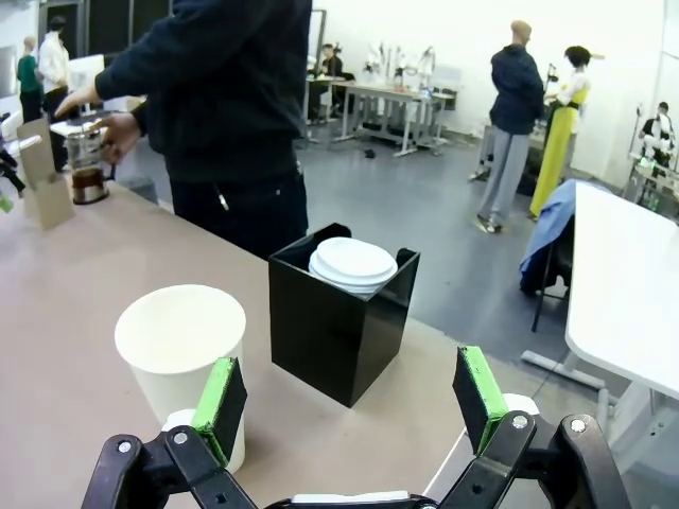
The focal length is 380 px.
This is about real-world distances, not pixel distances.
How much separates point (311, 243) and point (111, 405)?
283mm

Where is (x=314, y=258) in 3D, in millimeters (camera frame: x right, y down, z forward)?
(-24, -4, 376)

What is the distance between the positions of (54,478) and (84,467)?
3.7 centimetres

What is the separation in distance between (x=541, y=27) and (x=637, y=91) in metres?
1.567

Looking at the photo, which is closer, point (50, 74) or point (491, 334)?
point (491, 334)

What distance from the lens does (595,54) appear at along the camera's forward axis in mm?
3766

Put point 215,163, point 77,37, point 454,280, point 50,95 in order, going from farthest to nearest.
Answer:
point 77,37, point 50,95, point 454,280, point 215,163

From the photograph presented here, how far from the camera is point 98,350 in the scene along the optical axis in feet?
1.336

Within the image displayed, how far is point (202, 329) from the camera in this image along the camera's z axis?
0.897 feet

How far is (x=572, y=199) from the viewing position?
187.2 centimetres

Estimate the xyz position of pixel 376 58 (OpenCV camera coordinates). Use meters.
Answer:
(0.518, -2.853, 4.880)

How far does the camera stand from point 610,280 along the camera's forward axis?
2.144ft

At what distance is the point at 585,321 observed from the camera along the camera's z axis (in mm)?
532

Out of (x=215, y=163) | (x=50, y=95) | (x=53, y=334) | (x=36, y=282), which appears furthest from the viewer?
(x=50, y=95)

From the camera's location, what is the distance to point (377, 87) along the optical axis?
14.887ft

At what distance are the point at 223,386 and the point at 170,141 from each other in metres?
0.667

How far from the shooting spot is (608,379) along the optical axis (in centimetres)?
150.1

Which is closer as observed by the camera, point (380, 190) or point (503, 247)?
point (503, 247)

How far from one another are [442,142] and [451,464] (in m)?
5.723

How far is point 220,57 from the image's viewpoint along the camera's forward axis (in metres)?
0.539

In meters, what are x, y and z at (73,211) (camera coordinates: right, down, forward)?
(-0.590, -0.114, 0.712)

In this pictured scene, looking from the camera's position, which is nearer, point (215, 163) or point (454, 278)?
point (215, 163)

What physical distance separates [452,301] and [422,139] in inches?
144.94
